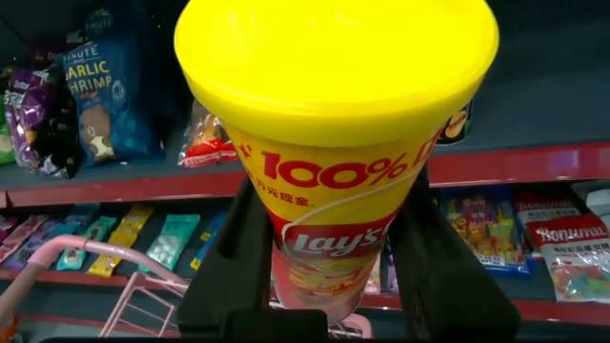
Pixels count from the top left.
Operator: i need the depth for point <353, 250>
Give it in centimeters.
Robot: 9.1
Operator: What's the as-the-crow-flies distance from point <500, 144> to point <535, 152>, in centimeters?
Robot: 3.5
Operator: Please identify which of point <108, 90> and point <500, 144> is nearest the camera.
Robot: point <500, 144>
